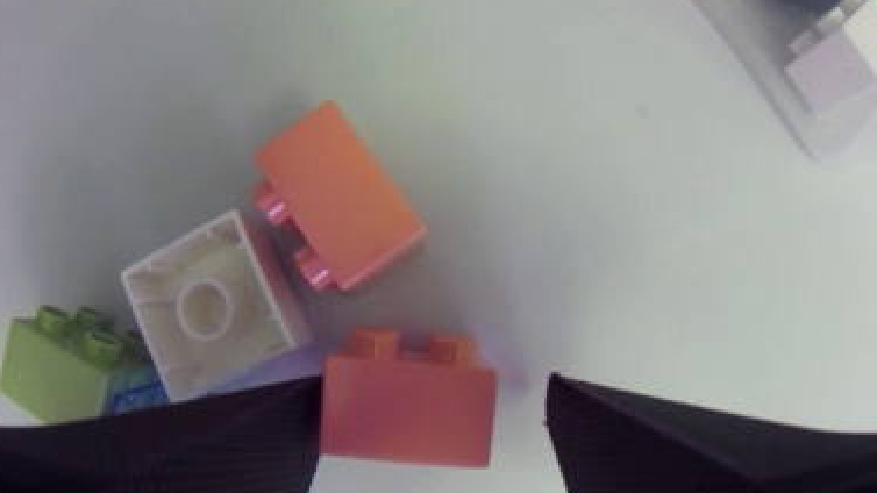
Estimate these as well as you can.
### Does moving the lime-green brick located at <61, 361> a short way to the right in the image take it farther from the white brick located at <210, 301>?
no

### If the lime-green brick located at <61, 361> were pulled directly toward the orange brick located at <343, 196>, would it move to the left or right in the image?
right

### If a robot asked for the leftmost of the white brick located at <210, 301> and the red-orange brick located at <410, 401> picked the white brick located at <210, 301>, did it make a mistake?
no

